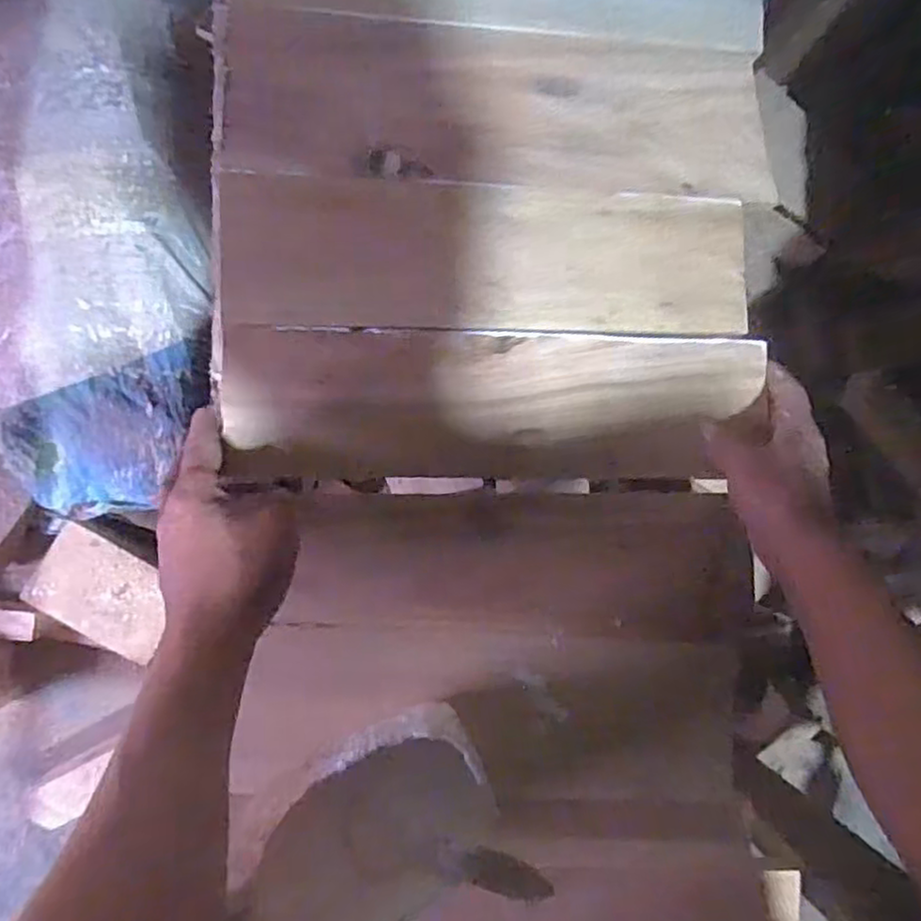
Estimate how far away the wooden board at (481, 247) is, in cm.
50.2
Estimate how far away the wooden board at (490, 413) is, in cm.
50.7
